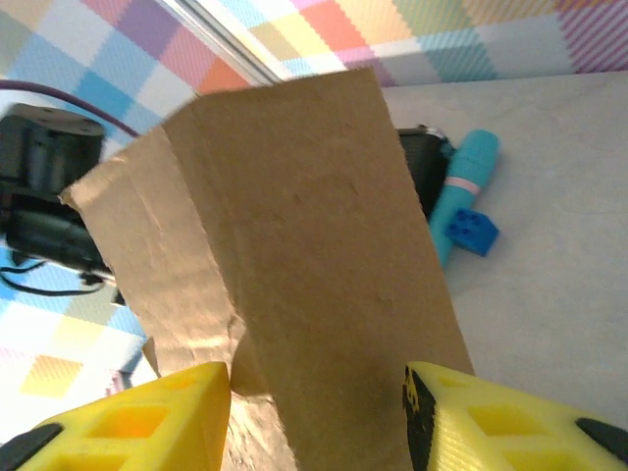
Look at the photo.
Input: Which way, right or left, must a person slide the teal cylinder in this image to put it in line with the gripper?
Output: Left
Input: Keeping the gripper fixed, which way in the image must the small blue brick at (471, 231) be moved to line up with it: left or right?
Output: Left
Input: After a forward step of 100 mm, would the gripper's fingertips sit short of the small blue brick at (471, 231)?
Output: Yep
